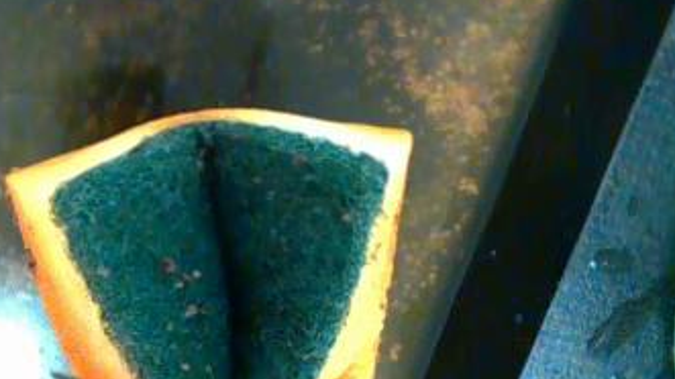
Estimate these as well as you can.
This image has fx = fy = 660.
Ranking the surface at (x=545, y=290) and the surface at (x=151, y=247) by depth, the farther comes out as the surface at (x=545, y=290).
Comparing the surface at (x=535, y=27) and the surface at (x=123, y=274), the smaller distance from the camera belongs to the surface at (x=123, y=274).
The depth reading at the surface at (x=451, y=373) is 21.2 centimeters.
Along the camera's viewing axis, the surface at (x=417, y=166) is 21.3 centimeters out.
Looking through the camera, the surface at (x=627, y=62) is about 19.7 centimeters away.
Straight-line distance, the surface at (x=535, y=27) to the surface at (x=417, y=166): 5.7 centimeters.
